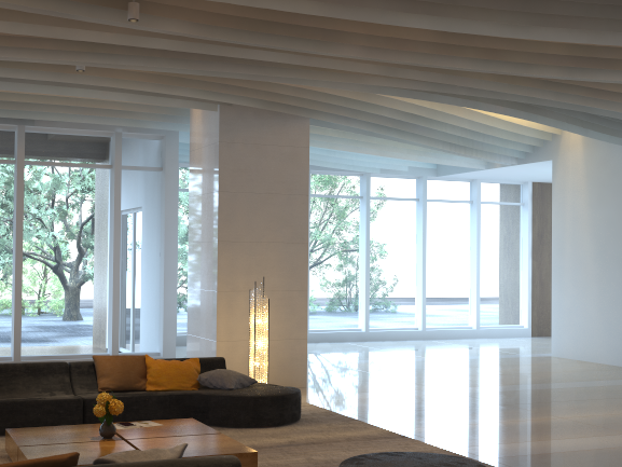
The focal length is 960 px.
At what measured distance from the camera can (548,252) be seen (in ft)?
71.7

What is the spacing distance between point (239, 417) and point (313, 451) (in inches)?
49.4

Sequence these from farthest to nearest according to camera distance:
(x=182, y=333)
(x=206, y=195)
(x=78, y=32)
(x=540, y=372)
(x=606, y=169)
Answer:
(x=182, y=333)
(x=606, y=169)
(x=540, y=372)
(x=206, y=195)
(x=78, y=32)

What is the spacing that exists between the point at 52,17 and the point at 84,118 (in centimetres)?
515

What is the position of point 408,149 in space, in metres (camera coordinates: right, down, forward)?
(1.74, -1.51, 17.22)

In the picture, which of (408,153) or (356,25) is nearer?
(356,25)

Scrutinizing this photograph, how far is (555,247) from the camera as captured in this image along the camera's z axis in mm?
17031

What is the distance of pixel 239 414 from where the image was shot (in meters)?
9.19

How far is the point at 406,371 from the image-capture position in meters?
14.4

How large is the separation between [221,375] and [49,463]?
5.04m

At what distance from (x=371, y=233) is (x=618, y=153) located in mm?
6066

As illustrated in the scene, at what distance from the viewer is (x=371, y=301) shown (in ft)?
66.3

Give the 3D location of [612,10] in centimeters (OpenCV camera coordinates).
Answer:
(249, -184, 794)

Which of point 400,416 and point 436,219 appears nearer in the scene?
point 400,416

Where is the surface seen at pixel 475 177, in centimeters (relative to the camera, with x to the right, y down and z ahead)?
(356, -121, 2072)

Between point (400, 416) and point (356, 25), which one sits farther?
point (400, 416)

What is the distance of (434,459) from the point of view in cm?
611

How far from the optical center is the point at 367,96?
12.6 m

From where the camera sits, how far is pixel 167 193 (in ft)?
46.7

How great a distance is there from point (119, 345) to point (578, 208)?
26.5 feet

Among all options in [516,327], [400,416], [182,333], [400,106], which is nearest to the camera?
[400,416]

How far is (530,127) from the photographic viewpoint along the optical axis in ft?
54.3

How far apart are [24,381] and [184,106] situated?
402 centimetres
